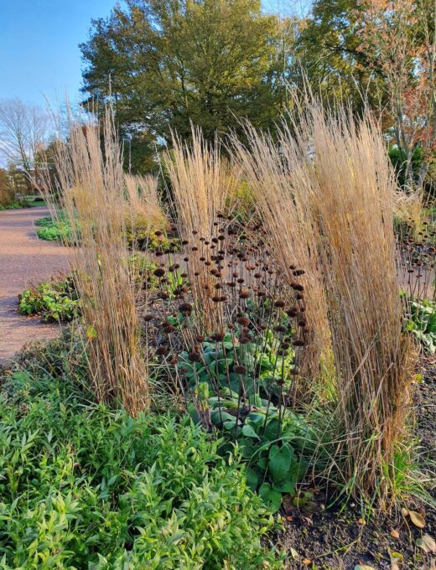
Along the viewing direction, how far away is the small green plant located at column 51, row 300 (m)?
3.68
